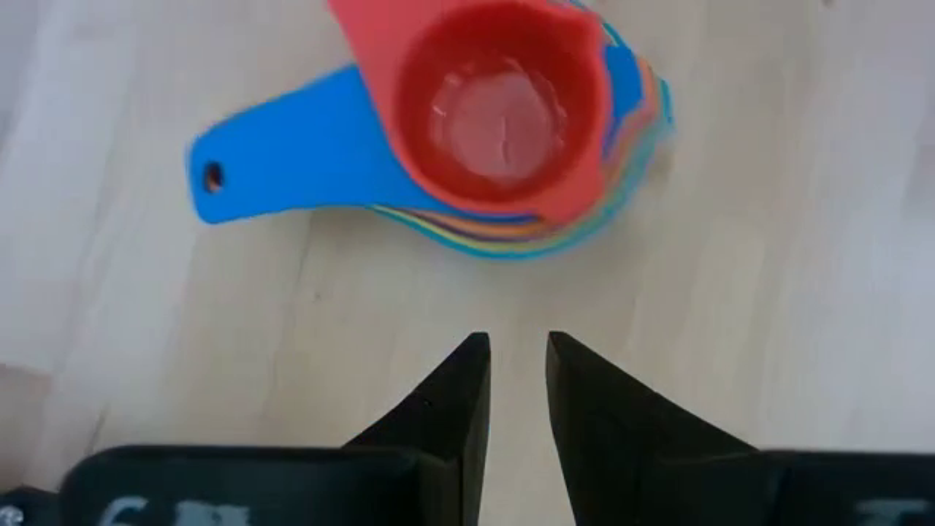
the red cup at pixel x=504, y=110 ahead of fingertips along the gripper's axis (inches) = 2.3
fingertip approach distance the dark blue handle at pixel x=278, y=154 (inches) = 1.9
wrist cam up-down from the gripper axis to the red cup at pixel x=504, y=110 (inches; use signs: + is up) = 2.0
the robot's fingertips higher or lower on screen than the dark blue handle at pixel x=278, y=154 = lower
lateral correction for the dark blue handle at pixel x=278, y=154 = left
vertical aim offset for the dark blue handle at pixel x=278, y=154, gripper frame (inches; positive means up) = 1.5
